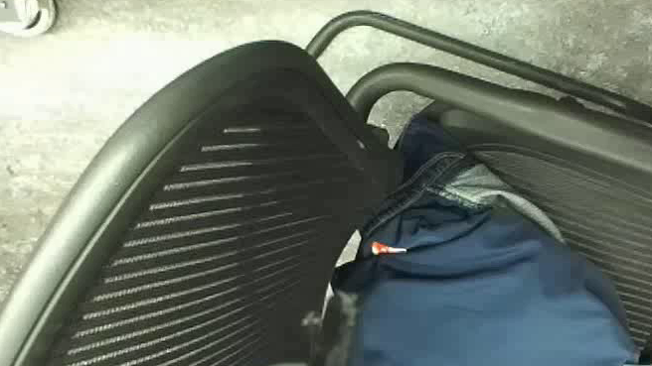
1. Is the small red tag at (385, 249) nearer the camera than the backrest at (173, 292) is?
No
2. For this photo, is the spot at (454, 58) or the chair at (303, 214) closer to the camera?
The chair at (303, 214)
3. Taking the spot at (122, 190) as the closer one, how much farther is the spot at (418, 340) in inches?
15.7 inches
